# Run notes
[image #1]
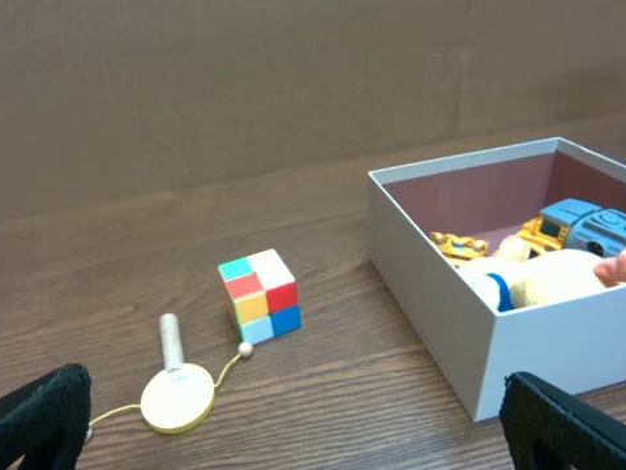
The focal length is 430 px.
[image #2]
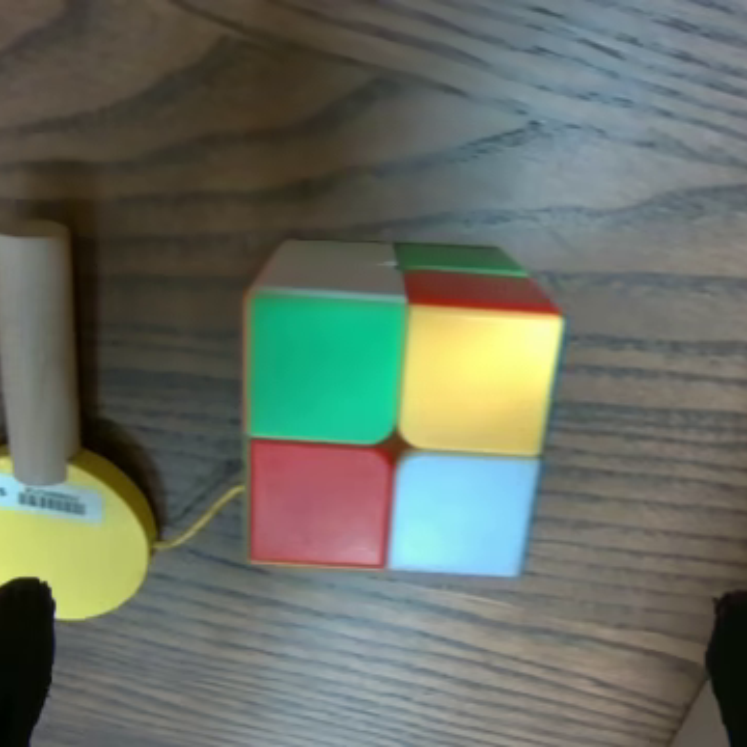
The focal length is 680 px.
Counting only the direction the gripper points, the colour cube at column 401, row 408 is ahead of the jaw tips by 2.4 cm.
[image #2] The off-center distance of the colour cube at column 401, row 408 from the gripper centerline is 0.3 cm right.
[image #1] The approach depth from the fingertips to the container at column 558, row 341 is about 11.6 cm.
